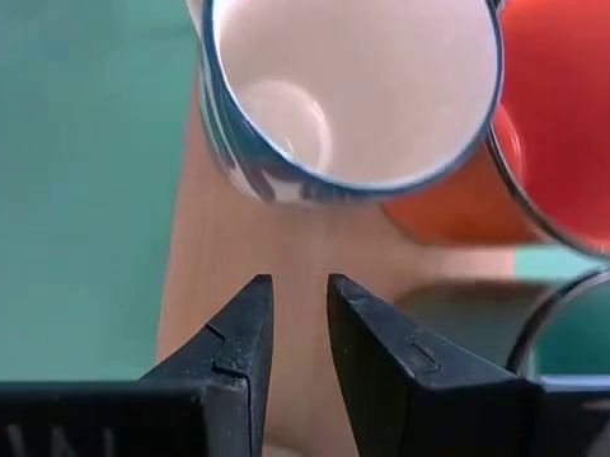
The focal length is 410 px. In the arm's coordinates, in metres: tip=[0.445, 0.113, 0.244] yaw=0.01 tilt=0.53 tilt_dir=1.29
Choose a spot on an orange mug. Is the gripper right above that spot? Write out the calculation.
Orange mug: at (575, 185)
Spot straight below the gripper: (234, 291)
Gap right in the image ~ 0.148 m
Gap up in the image ~ 0.051 m
Image right, in the arm's axes = (cos(yaw), sin(yaw)) = (cos(0.01), sin(0.01)) = (1.000, 0.010)
Image up, in the arm's axes = (-sin(yaw), cos(yaw)) = (-0.010, 1.000)
Move = gap right * image right + gap up * image up = 0.148 * (1.000, 0.010) + 0.051 * (-0.010, 1.000) = (0.147, 0.052) m
Target = tip + move = (0.445, 0.113) + (0.147, 0.052) = (0.592, 0.165) m
Distance to move = sqrt(0.147**2 + 0.052**2) = 0.156 m
Lined up (within 0.02 m)? 0.156 >= 0.02, so no
